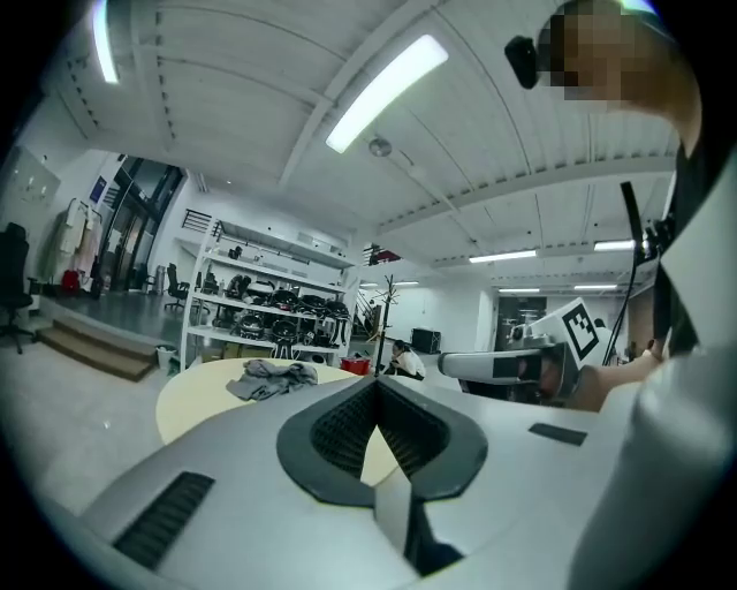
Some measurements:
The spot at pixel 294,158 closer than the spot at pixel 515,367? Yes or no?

No

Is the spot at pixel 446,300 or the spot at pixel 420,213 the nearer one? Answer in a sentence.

For the spot at pixel 446,300 versus the spot at pixel 420,213, closer to the camera is the spot at pixel 420,213.

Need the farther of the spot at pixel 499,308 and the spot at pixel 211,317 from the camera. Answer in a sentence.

Ranking the spot at pixel 499,308 and the spot at pixel 211,317 by depth, the farther comes out as the spot at pixel 499,308.

